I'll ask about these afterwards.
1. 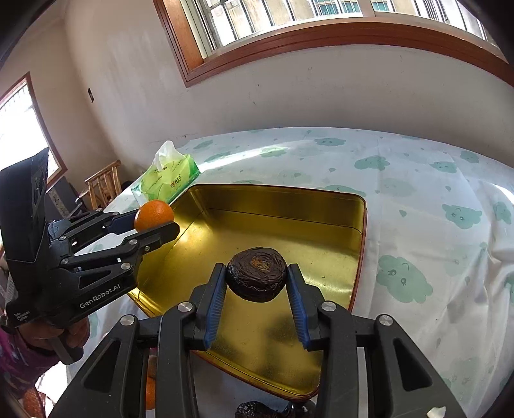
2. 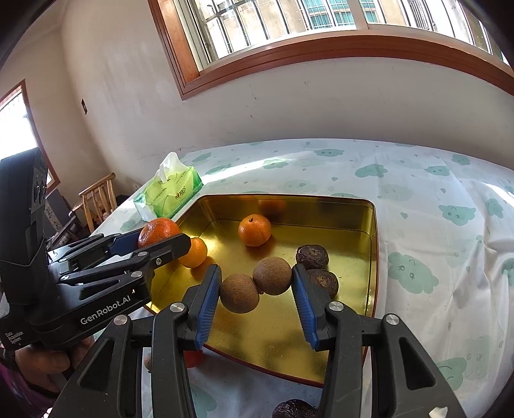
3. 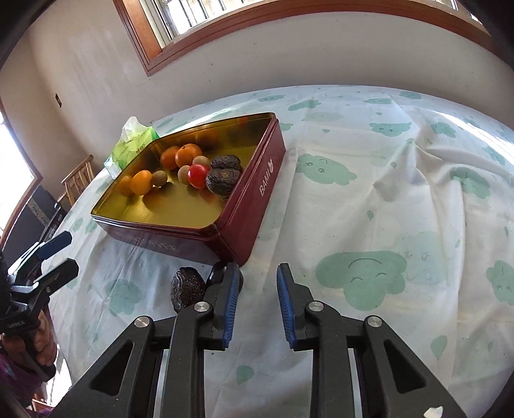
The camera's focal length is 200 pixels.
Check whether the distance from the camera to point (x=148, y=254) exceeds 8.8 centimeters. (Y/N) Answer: Y.
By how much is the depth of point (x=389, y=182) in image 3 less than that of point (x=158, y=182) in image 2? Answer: 20.7 centimeters.
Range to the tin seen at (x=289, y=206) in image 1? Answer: 22.7 centimeters.
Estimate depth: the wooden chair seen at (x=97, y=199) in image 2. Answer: 100.1 centimeters.
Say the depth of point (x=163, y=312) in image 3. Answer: 14.2 centimeters.
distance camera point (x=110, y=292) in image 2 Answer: 7.5 centimeters.
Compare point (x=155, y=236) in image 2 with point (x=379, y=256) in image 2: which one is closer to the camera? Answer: Point (x=155, y=236) in image 2.
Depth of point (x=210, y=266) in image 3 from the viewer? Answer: 16.1 centimeters.
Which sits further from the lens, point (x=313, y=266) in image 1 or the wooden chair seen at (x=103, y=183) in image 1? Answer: The wooden chair seen at (x=103, y=183) in image 1.
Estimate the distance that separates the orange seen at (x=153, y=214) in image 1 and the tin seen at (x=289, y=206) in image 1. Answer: 14.7 centimeters.
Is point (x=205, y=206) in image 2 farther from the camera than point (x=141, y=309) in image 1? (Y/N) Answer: Y.
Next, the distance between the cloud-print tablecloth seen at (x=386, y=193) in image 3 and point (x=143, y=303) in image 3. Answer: 24.7 centimeters.
